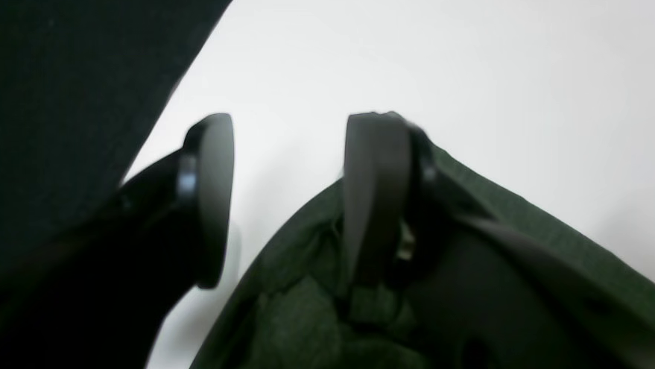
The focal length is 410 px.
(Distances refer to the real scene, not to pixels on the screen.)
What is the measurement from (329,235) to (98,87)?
13.4cm

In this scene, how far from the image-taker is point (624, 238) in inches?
8.80

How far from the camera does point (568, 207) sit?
0.730ft

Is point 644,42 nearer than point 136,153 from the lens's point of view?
No

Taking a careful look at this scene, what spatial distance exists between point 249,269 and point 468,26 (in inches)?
7.48

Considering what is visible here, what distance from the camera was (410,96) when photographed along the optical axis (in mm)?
223

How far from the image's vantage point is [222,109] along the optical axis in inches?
7.89

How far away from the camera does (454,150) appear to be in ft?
0.719

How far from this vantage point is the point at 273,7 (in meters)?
0.223

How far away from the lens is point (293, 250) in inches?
6.61

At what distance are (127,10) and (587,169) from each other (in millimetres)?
266

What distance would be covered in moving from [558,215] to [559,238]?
1.3 centimetres

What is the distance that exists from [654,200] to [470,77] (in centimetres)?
12.2

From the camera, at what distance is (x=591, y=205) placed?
0.740 feet

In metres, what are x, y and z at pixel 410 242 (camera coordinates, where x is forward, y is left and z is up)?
(0.092, -0.018, -0.013)

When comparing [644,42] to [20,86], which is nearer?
[20,86]

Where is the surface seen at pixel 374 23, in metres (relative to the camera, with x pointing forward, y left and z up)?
(0.232, -0.027, 0.093)

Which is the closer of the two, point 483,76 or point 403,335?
point 403,335

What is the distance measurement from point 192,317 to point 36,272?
12.3 cm

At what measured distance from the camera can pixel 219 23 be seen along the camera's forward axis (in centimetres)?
21.4

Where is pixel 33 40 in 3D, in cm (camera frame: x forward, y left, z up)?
(19.3, 14.8, 7.3)
